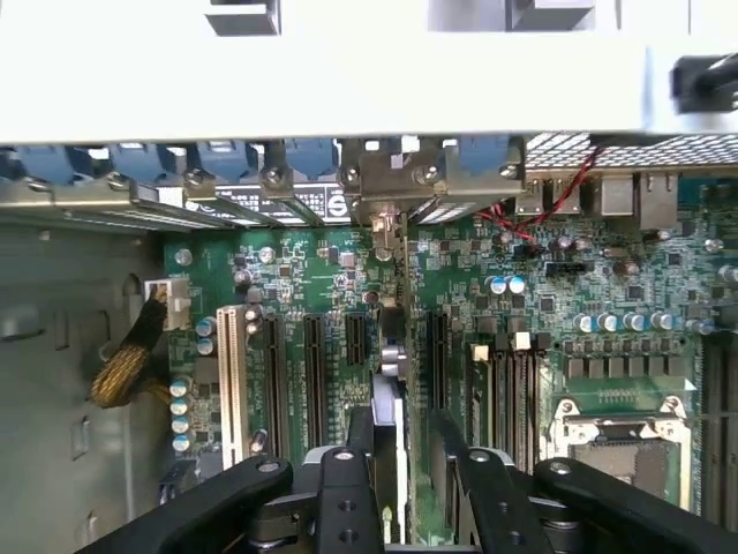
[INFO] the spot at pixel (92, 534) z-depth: 18cm
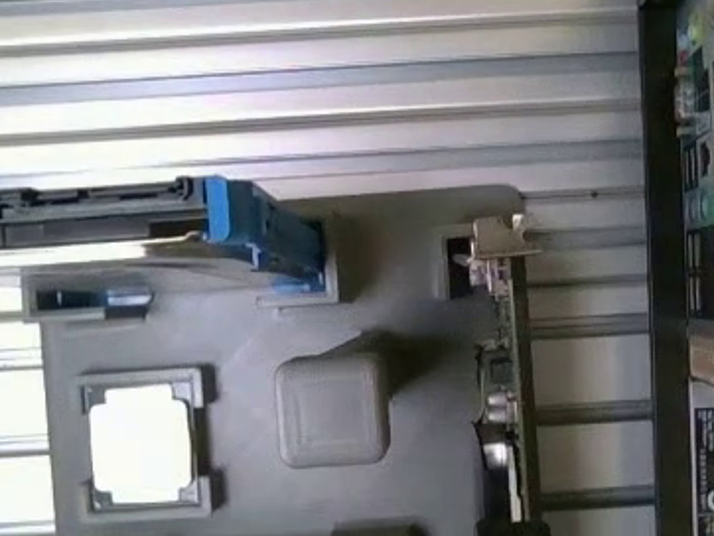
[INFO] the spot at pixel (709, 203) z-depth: 29cm
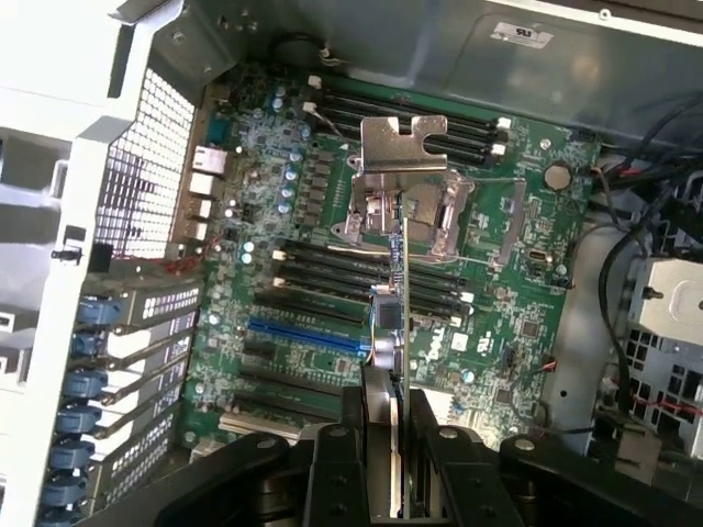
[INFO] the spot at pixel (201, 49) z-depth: 25cm
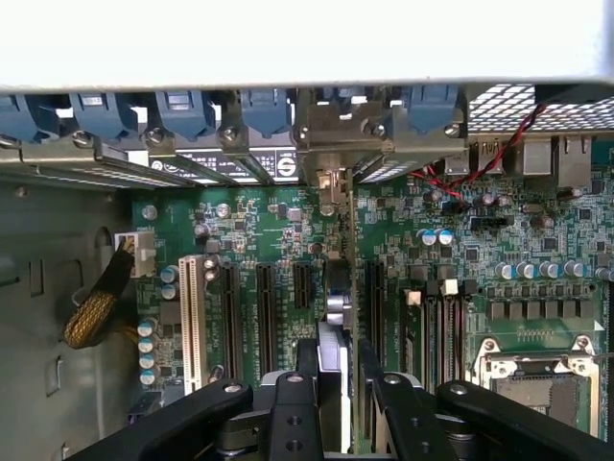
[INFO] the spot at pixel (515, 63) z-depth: 6cm
